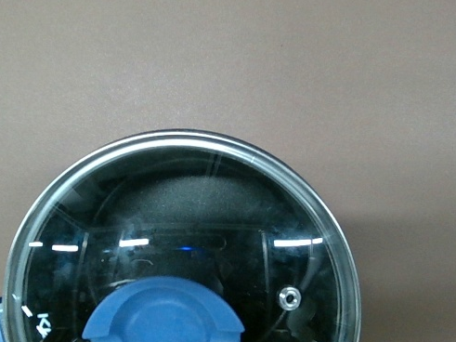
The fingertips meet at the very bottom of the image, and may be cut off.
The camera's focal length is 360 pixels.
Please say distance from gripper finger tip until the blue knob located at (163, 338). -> 1.5 inches.
